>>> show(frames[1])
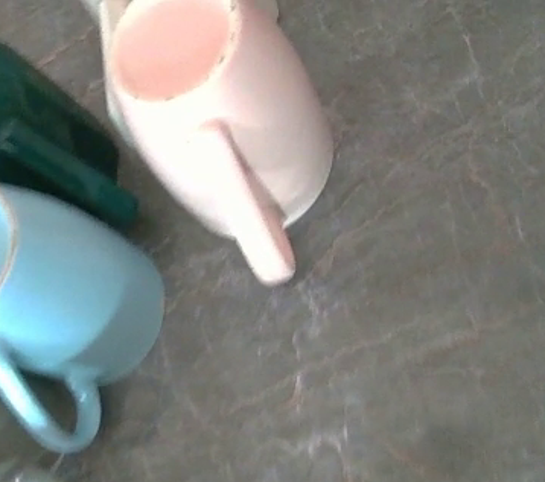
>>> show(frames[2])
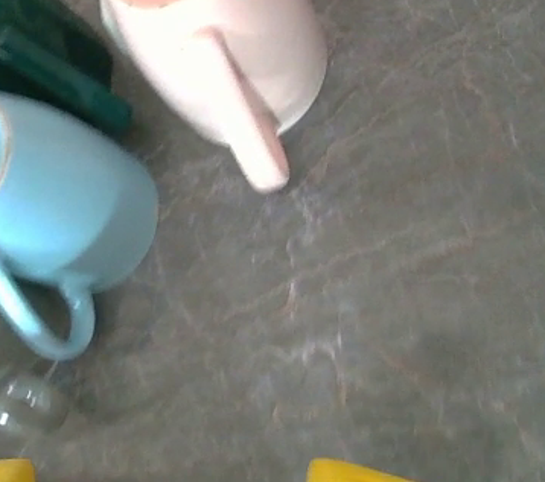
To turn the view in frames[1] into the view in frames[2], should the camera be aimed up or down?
Down
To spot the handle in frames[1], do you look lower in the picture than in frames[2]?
Yes
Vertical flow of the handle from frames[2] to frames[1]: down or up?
Down
